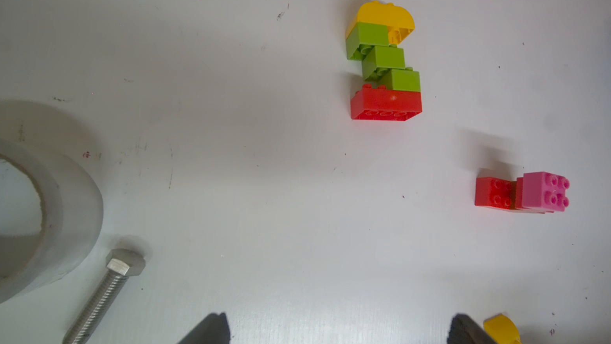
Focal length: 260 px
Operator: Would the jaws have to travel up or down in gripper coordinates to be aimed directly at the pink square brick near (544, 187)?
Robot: You'd move down.
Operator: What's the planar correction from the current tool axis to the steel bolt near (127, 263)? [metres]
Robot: You'd move 0.15 m to the left and 0.04 m down.
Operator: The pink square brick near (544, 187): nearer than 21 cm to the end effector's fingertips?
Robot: No.
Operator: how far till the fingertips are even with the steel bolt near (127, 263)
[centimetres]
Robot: About 8 cm.
